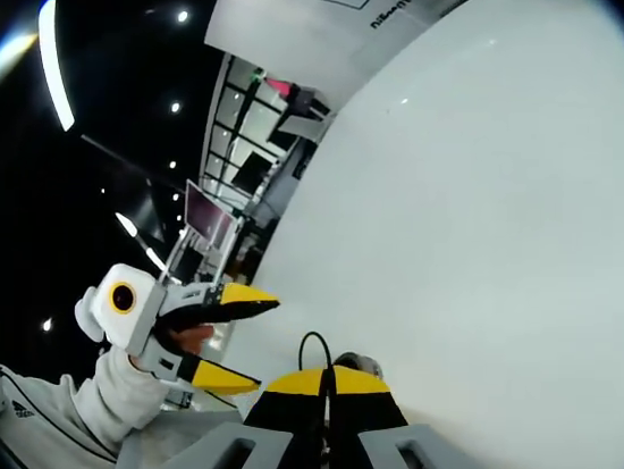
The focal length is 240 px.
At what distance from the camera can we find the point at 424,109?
28.8cm

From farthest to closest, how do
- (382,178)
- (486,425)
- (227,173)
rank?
1. (227,173)
2. (382,178)
3. (486,425)

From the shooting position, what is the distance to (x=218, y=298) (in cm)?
18.3

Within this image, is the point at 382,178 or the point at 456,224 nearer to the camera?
the point at 456,224

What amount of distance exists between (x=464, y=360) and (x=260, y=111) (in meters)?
3.858

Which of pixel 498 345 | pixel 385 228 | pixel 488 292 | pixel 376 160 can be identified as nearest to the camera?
pixel 498 345

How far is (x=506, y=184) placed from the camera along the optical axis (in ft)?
0.404

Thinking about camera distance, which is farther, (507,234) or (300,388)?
(507,234)

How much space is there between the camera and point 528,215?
0.326ft

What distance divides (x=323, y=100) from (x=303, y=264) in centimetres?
229.5

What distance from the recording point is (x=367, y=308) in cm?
19.5

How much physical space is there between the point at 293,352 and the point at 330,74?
2.319 metres

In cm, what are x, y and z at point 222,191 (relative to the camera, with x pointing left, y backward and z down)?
(191.1, -485.2, -93.7)

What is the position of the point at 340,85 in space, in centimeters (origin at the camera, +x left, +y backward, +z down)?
(-25.4, -196.6, -142.7)

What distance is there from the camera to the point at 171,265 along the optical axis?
469.6 centimetres

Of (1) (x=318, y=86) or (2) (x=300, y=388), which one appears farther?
(1) (x=318, y=86)

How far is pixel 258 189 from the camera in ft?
9.043

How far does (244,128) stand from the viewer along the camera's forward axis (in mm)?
3673

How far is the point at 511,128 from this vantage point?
0.435 feet

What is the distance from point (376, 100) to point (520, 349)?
65.1 cm

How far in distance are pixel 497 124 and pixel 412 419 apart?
0.783ft

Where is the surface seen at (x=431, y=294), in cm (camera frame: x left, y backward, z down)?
(-8.0, -14.3, 4.0)

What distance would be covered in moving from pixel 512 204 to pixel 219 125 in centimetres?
444.8
